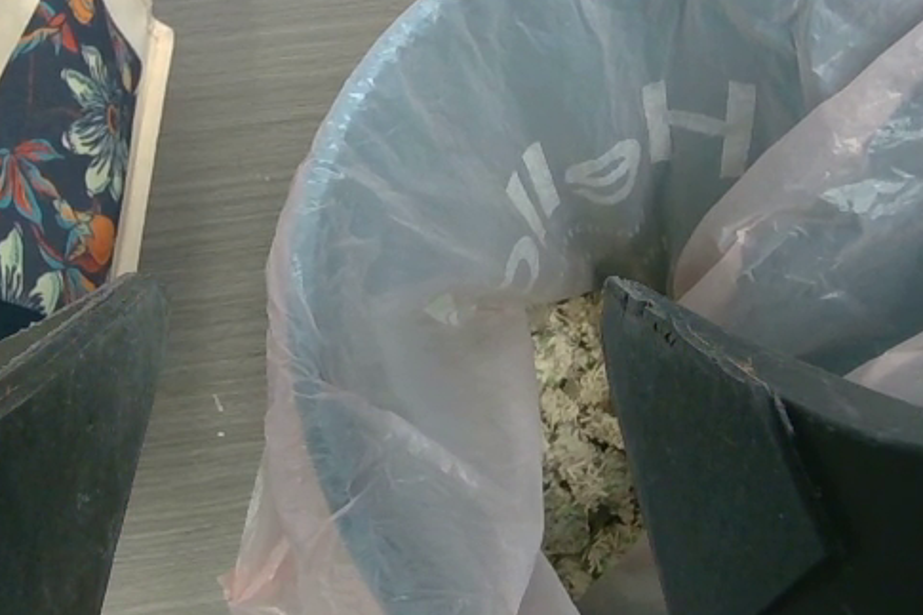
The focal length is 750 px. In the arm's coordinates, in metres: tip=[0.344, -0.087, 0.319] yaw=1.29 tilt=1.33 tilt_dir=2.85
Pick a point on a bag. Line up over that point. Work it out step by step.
Bag: at (722, 103)
Going straight down, the gripper lands at: (375, 363)
Gap right in the image ≈ 0.133 m
Gap up in the image ≈ 0.111 m
Image right, in the arm's axes = (cos(yaw), sin(yaw)) = (cos(1.29), sin(1.29)) = (0.277, 0.961)
Image up, in the arm's axes = (-sin(yaw), cos(yaw)) = (-0.961, 0.277)
Move = gap right × image right + gap up × image up = 0.133 × (0.277, 0.961) + 0.111 × (-0.961, 0.277) = (-0.070, 0.159) m
Target = tip + move = (0.344, -0.087) + (-0.070, 0.159) = (0.274, 0.072) m
Distance to move = √((-0.070)² + 0.159²) = 0.174 m
Lined up before moving (within 0.02 m)? 0.174 ≥ 0.02, so no
